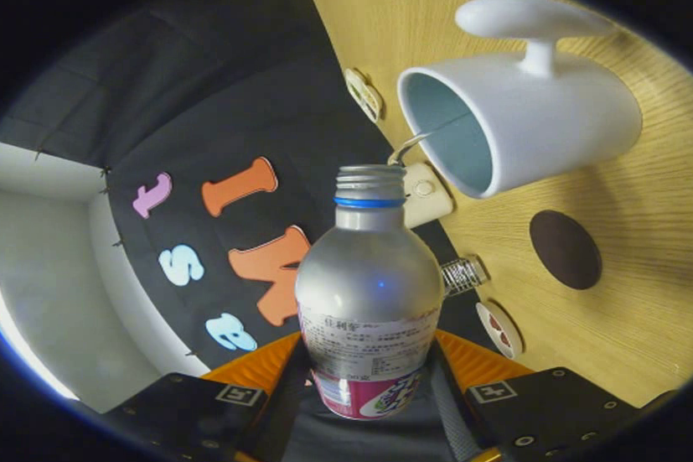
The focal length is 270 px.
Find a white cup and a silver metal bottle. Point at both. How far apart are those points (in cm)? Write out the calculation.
White cup: at (539, 111), depth ≈ 8.6 cm
Silver metal bottle: at (368, 282), depth ≈ 9.6 cm
Gap across the image ≈ 10.8 cm
Depth gap = 9.6 - 8.6 = 1.0 cm
Total distance = √(gap across the image² + depth gap²) = √(10.8² + 1.0²) = 10.8 cm
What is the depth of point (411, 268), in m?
0.101
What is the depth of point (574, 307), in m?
0.238
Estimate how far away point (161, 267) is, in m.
0.889
